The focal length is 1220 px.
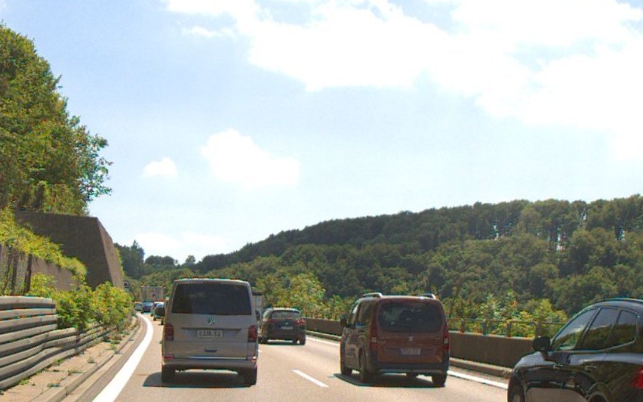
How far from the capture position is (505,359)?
31.3 m

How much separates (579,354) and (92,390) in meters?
11.0

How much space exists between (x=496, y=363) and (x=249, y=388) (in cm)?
1064

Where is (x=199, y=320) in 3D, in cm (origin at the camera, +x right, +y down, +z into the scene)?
(-226, 208, 2232)

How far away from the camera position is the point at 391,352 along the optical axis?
80.5ft

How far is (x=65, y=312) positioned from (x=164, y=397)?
11342 millimetres

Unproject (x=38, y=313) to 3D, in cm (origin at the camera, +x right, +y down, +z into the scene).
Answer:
(-500, 188, 2121)

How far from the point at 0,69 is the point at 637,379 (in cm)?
7217

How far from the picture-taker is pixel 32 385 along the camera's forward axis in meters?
19.6

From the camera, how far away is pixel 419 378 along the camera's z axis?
26988mm

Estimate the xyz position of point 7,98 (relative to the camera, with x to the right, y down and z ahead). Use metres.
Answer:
(-19.89, -6.20, 76.88)

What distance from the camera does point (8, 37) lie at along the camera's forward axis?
262ft

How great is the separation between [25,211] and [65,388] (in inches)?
2233

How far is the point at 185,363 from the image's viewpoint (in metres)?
22.2

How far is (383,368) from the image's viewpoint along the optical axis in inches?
972

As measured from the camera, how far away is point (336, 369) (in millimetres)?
29562

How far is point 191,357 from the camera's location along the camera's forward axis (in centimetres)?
2219

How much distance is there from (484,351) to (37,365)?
15.1m
